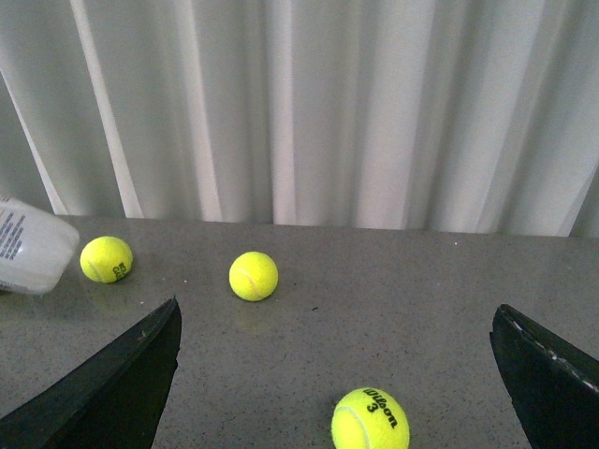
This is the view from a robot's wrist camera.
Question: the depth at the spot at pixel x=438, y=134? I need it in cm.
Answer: Close to 64.8 centimetres.

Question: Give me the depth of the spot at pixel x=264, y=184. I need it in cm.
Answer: Estimated at 70.9 centimetres.

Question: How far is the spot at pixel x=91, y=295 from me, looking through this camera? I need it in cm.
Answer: Close to 53.8 centimetres.

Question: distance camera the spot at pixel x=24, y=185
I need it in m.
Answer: 0.746 metres or so.

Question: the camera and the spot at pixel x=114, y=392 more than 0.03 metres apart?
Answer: yep

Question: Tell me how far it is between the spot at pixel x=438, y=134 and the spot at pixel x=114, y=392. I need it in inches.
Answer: approx 26.4 inches

